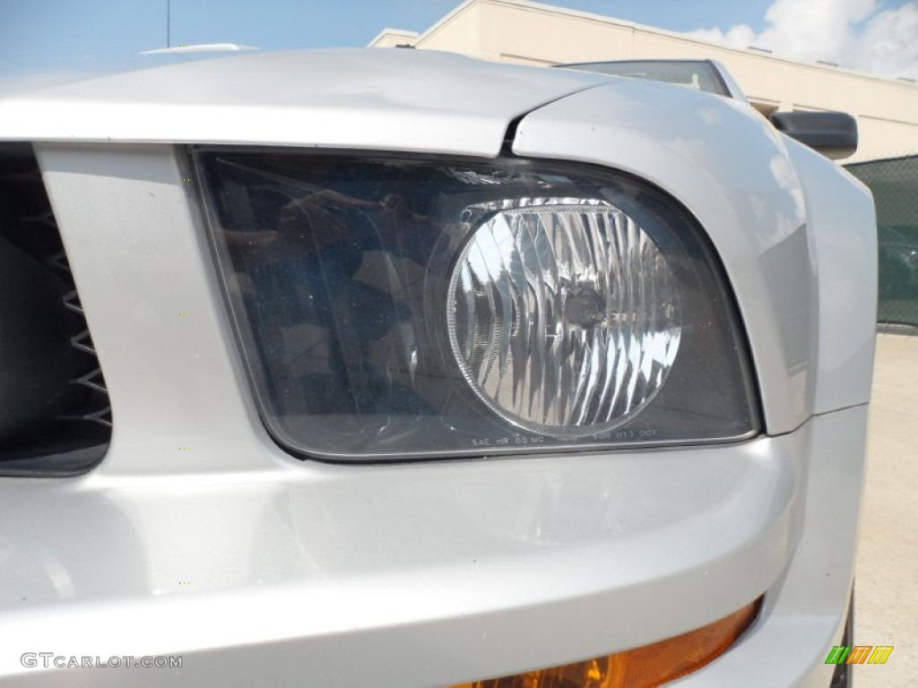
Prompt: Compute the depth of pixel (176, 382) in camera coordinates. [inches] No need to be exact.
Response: 53

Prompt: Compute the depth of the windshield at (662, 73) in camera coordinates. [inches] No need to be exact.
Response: 124

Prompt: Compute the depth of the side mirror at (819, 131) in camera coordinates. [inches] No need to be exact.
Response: 107

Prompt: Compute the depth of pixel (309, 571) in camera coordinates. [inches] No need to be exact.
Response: 47

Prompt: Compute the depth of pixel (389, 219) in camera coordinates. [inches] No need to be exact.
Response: 55

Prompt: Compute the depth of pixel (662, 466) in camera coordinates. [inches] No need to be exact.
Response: 54

